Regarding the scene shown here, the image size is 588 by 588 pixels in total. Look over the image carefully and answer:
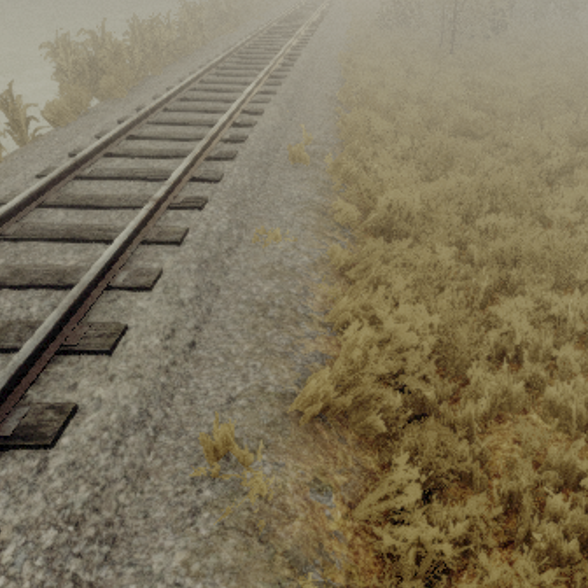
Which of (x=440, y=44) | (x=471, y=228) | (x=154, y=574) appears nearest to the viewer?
(x=154, y=574)

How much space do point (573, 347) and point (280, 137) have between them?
7092mm

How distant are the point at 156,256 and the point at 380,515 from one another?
3.75 meters

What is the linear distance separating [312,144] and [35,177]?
4454 millimetres

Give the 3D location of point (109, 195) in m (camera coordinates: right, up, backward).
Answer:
(-2.31, 1.29, -7.72)

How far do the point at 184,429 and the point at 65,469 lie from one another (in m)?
0.78

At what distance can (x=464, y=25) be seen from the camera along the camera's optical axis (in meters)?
20.4

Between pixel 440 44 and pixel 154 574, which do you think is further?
pixel 440 44

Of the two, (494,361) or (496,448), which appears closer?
(496,448)

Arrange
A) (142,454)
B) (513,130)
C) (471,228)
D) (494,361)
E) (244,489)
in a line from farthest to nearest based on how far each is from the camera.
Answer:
(513,130), (471,228), (494,361), (142,454), (244,489)

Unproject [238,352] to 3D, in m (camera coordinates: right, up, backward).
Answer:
(-0.44, -0.50, -5.00)

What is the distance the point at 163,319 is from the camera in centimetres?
526

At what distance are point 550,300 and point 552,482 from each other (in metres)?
2.49

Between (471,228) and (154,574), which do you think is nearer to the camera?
(154,574)

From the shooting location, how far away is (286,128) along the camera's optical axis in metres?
11.2

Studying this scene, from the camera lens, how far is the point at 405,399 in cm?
491

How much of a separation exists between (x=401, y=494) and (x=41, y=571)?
7.32 ft

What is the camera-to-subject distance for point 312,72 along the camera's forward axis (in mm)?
16551

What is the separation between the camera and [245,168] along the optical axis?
8.77 m

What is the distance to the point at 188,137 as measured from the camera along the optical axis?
9.99 m
